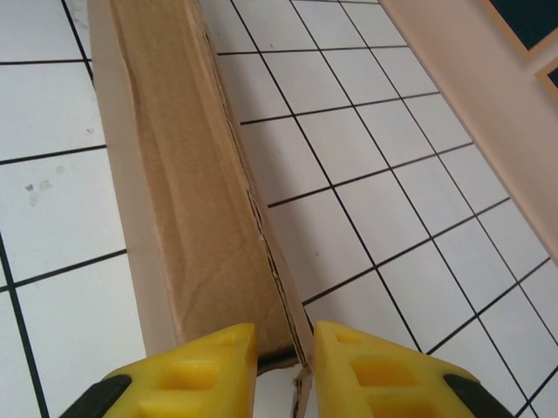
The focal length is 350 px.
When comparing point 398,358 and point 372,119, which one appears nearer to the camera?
point 398,358

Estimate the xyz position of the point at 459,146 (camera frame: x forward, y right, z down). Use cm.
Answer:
(51.8, 27.4, -10.0)

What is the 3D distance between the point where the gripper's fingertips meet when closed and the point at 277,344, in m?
0.039

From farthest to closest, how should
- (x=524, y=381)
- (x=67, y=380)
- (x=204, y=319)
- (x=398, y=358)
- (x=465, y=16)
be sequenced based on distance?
1. (x=465, y=16)
2. (x=524, y=381)
3. (x=67, y=380)
4. (x=204, y=319)
5. (x=398, y=358)

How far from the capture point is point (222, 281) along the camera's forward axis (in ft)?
0.453

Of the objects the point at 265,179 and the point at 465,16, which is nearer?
the point at 265,179

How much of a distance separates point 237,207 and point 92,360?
0.173 meters

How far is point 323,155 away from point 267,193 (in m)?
0.094

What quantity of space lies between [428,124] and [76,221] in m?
0.471

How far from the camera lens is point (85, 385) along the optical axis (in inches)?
9.07

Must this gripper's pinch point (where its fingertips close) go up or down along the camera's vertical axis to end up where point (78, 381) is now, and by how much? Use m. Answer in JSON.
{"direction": "down", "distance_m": 0.080}

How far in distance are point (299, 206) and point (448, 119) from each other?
33.2 cm

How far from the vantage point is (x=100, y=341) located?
9.59 inches

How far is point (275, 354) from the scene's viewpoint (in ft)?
0.418

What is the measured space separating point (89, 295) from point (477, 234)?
447 millimetres

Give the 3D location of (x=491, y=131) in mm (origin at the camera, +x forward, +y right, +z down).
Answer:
(542, 338, -130)

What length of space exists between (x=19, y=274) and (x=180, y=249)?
6.95 inches

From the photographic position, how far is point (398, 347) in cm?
7.3

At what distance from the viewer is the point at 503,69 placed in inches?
20.05

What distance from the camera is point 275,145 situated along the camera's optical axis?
381mm

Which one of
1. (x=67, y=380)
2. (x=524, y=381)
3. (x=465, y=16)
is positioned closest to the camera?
(x=67, y=380)

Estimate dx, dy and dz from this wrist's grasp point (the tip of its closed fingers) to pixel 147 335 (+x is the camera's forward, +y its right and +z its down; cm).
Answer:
(13.1, -8.8, 4.6)

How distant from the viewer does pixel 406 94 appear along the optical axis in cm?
52.0

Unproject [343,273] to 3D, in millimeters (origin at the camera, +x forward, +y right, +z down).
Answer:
(346, 65, 61)

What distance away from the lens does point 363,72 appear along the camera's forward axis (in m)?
0.501

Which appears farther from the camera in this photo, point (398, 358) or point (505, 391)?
point (505, 391)

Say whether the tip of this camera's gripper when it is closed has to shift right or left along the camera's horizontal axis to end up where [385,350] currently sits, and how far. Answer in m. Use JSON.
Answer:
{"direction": "right", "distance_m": 0.020}
